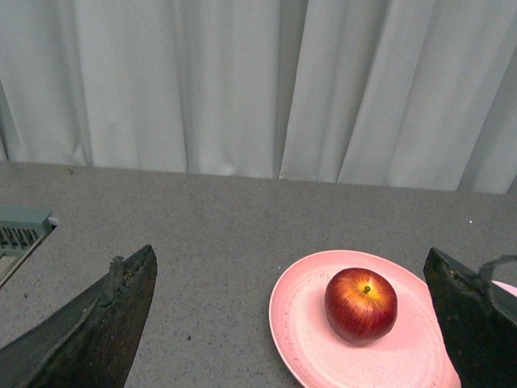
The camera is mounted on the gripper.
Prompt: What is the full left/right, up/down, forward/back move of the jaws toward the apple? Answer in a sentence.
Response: The three-part move needed to put the fingertips on the apple is 10.0 cm right, 19.8 cm down and 16.8 cm forward.

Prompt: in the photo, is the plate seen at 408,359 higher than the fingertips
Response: No.

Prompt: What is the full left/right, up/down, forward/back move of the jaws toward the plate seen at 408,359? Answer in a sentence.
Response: The three-part move needed to put the fingertips on the plate seen at 408,359 is 16.0 cm right, 27.0 cm down and 14.3 cm forward.

